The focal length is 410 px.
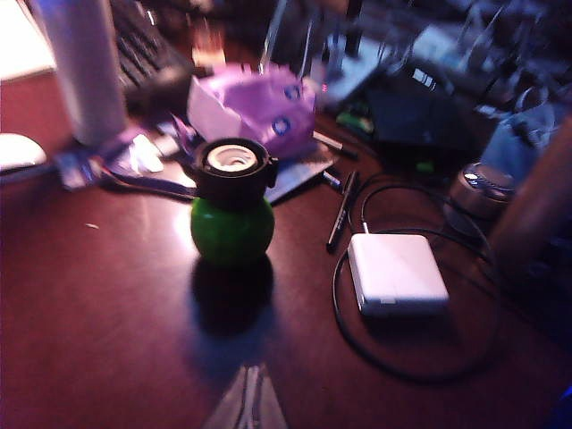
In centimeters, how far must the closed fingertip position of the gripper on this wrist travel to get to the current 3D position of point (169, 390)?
25.0

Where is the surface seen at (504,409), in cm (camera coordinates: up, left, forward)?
(-15.9, -17.2, 32.9)

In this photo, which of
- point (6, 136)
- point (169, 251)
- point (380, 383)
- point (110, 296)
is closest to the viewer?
point (380, 383)

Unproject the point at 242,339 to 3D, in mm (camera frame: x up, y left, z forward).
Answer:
(-107, 41, 347)

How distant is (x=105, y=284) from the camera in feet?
1.211

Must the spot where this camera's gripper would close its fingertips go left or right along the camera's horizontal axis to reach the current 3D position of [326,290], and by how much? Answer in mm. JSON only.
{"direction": "right", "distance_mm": 43}

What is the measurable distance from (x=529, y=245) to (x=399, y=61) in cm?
47.3

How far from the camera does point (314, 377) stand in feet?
1.083

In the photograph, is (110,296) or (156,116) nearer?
(110,296)

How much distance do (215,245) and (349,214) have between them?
6.96 inches

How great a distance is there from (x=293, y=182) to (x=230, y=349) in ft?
0.714

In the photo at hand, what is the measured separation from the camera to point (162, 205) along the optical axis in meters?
0.448

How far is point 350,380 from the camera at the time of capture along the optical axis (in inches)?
13.09

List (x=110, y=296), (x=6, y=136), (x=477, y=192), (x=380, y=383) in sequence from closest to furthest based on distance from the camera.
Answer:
(x=380, y=383) → (x=110, y=296) → (x=477, y=192) → (x=6, y=136)

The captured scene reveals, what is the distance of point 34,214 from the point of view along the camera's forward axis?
0.418 metres

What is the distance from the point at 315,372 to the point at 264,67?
0.509m

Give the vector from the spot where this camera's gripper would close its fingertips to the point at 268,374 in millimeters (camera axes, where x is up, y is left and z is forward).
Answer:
(-92, 9, 232)

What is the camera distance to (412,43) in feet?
2.622

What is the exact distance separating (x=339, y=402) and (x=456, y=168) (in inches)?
14.42

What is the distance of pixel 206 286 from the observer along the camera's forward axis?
38.0cm

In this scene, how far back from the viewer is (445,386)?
1.109ft

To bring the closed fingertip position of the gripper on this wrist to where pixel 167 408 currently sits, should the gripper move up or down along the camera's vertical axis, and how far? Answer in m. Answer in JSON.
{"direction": "down", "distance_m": 0.107}

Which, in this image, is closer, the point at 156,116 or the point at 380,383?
the point at 380,383

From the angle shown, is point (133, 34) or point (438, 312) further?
point (133, 34)

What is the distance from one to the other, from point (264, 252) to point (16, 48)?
1.805 feet

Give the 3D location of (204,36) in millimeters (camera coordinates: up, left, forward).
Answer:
(314, 154, 725)

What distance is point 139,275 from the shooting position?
38.0 centimetres
